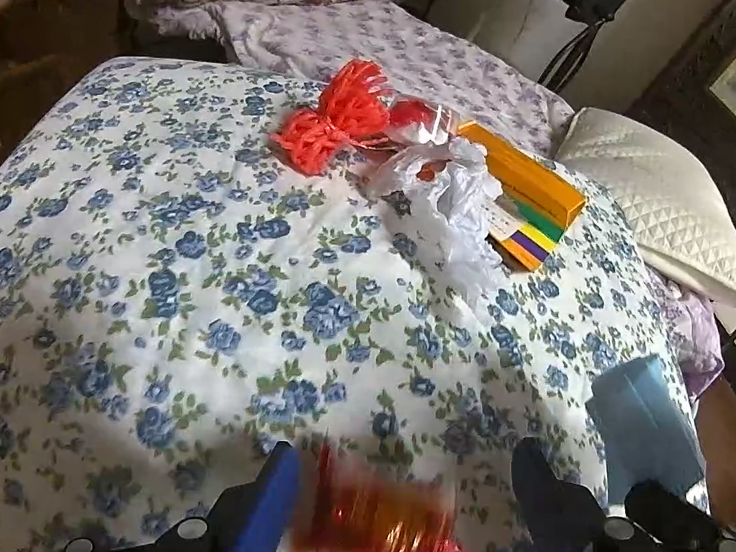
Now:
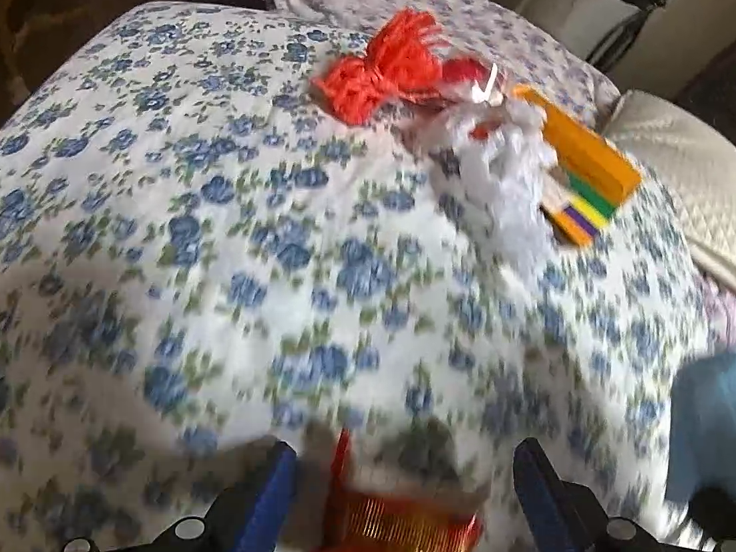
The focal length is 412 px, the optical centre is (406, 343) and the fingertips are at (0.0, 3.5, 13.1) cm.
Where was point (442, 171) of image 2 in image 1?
[395, 212]
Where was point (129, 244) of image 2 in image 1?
[114, 298]
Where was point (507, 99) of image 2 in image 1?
[451, 139]
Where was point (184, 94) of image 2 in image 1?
[153, 153]
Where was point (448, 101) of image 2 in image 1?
[397, 145]
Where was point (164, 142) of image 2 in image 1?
[138, 200]
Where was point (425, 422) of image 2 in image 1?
[392, 445]
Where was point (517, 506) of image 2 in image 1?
[490, 513]
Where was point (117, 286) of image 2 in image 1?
[106, 338]
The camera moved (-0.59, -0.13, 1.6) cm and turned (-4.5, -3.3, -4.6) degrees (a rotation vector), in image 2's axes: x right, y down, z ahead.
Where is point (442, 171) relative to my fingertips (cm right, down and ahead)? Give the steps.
Same point in image 1: (395, 212)
Lens distortion: too large to triangulate
Depth: about 20.2 cm
Right of the camera: about 1.9 cm
Down from the camera: about -9.0 cm
Offset = (right, down, depth) - fingertips = (1.9, -9.0, 20.2) - (0.0, 3.5, 13.1) = (1.9, -12.5, 7.1) cm
Between the fingers? no
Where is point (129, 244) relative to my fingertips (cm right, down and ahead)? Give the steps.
Same point in image 1: (114, 298)
Lens distortion: too large to triangulate
Depth: about 12.8 cm
Right of the camera: about -10.5 cm
Down from the camera: about -3.8 cm
Offset = (right, down, depth) - fingertips = (-10.5, -3.8, 12.8) - (0.0, 3.5, 13.1) = (-10.5, -7.3, -0.3) cm
Between the fingers? no
